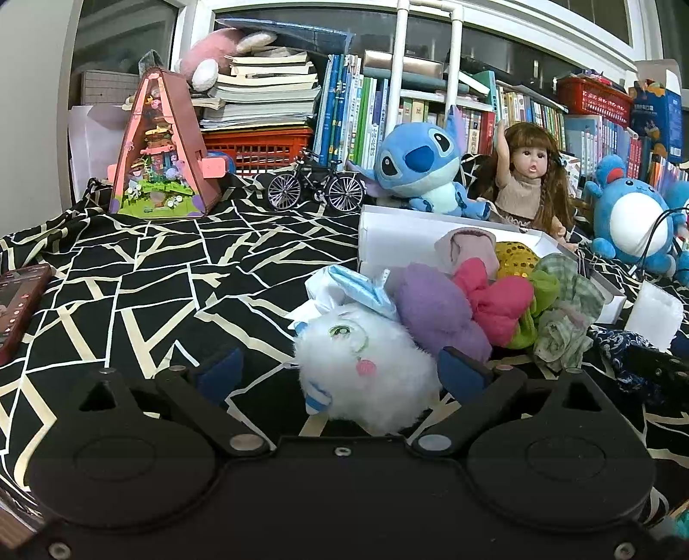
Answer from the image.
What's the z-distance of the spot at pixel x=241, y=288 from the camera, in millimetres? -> Roughly 275 mm.
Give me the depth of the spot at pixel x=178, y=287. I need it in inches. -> Estimated at 10.4 in.
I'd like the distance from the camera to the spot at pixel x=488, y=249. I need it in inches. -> That's 12.2 in.
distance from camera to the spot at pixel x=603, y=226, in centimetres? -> About 49.9 cm.
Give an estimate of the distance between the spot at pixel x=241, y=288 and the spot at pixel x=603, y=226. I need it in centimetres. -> Close to 67.9 cm.
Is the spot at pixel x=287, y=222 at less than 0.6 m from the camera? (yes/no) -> Yes.
